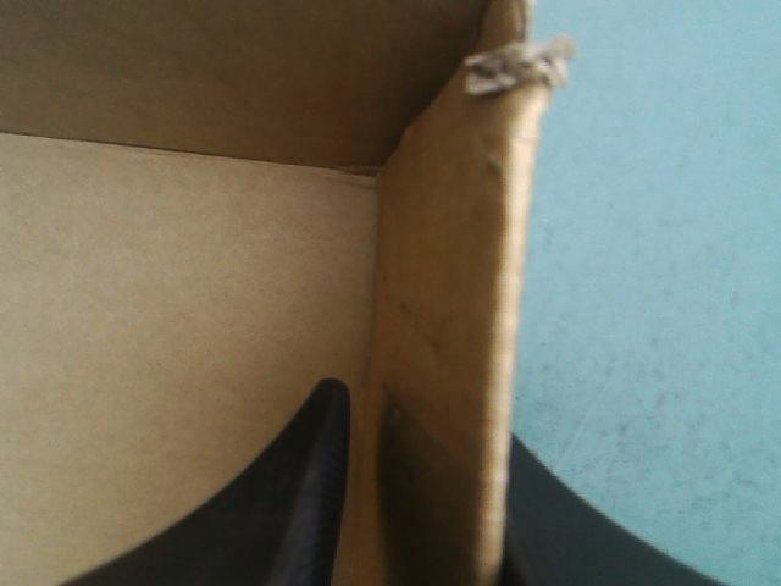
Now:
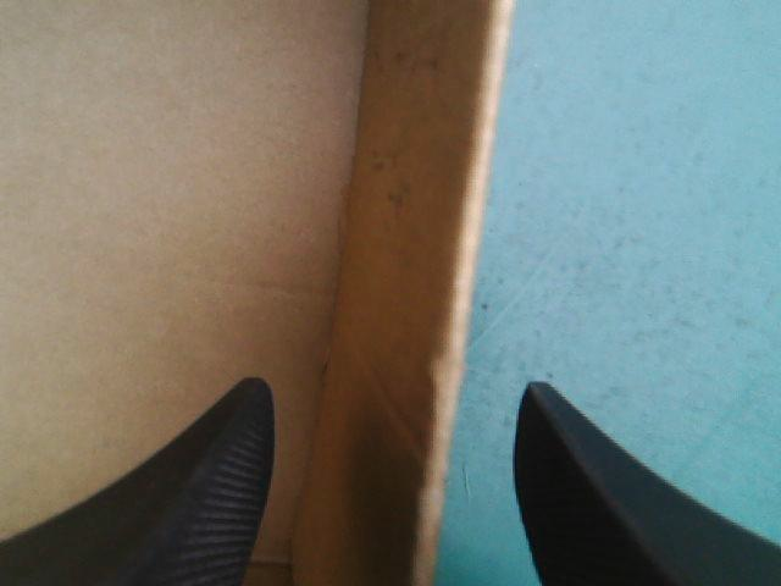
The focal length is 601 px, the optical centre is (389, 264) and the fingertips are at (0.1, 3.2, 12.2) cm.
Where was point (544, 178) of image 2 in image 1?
[569, 335]
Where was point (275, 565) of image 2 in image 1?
out of view
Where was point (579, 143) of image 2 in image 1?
[602, 296]
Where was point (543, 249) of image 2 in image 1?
[578, 413]
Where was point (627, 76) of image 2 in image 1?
[645, 221]
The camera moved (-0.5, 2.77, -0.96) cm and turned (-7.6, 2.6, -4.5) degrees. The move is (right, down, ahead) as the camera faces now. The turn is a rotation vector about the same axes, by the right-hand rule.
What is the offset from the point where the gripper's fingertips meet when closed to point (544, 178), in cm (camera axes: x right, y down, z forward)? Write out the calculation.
Same point in image 1: (569, 335)
Lens distortion: small
With the camera's turn undone = (569, 335) rotated by (7.6, -2.6, 4.5) degrees = (535, 267)
Disparity in y = 267 - 178 = 89 px
Pixels from centre = 267 - 264 = 3 px
Depth = (focal length * move down - pixels from centre * move ahead) / disparity = (601 * 2.77 - 3 * (-0.96)) / 89 = (1664.77 - (-2.88)) / 89 = 1667.65 / 89 = 18.7 cm
Right of the camera = (x - centre x) * depth / focal length = (544 - 389) * 18.7 / 601 = 4.8 cm
Down from the camera = (y - centre y) * depth / focal length = (178 - 264) * 18.7 / 601 = -2.7 cm
Offset = (right, down, depth) - fingertips = (4.8, -2.7, 18.7) - (0.1, 3.2, 12.2) = (4.7, -5.9, 6.5) cm
Is that point where the fingertips would close? no
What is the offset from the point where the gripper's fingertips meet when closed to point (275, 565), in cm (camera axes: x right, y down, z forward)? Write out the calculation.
Same point in image 1: out of view, so can't triangulate
Depth by eye ~ 18.8 cm
Right of the camera = (x - centre x) * depth / focal length = (275 - 389) * 18.8 / 601 = -3.6 cm
Down from the camera = (y - centre y) * depth / focal length = (565 - 264) * 18.8 / 601 = 9.4 cm
Offset = (right, down, depth) - fingertips = (-3.6, 9.4, 18.8) - (0.1, 3.2, 12.2) = (-3.7, 6.2, 6.6) cm
Is that point where the fingertips would close? no
